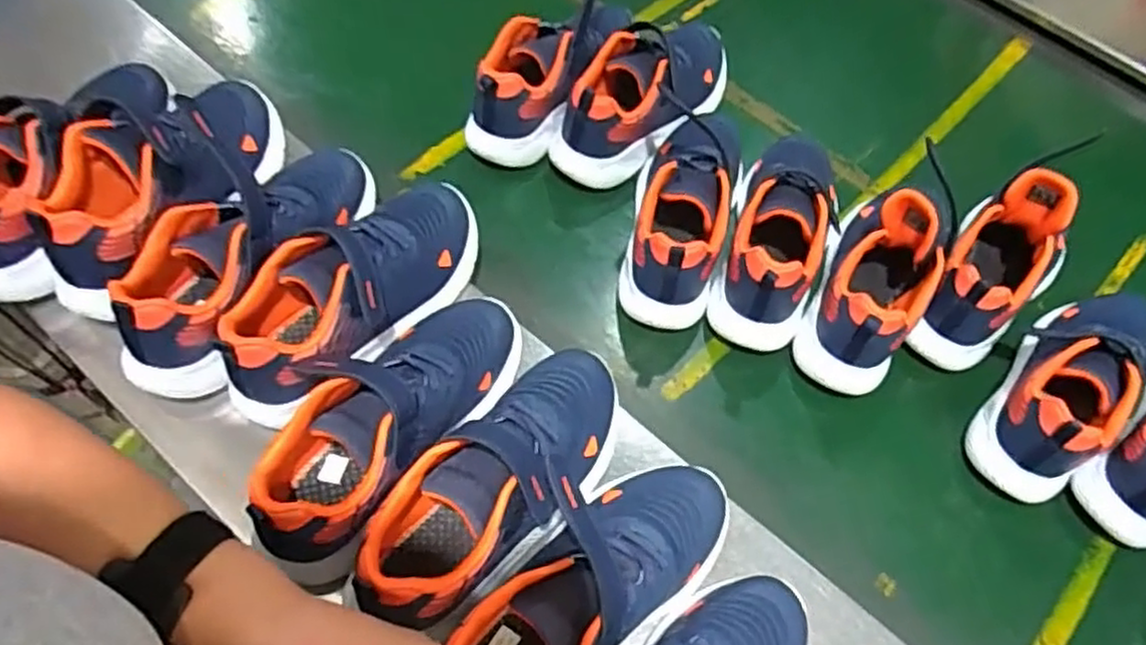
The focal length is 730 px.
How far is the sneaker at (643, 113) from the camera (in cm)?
73.9
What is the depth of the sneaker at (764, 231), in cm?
67.3
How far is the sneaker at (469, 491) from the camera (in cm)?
49.7
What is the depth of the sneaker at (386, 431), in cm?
52.1
